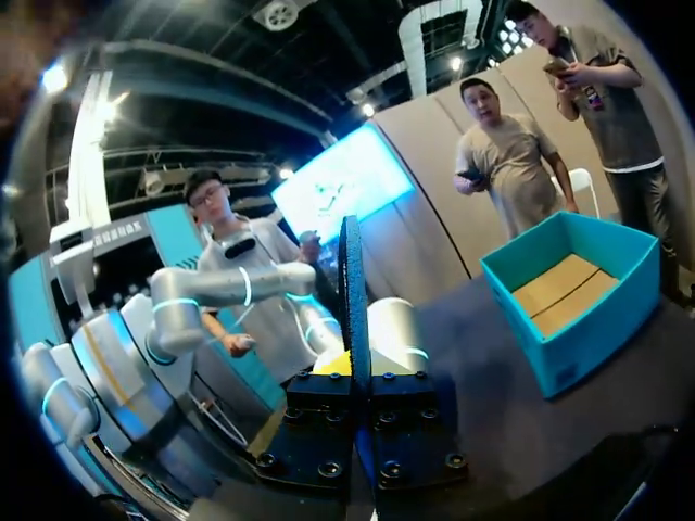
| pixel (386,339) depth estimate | 1 ft |
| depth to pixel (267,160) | 17 ft |
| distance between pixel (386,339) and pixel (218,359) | 8 ft |
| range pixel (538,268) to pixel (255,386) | 9 ft |
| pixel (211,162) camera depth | 13 ft |
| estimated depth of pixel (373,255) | 7 ft |
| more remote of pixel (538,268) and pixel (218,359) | pixel (218,359) |
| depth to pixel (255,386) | 7 ft |
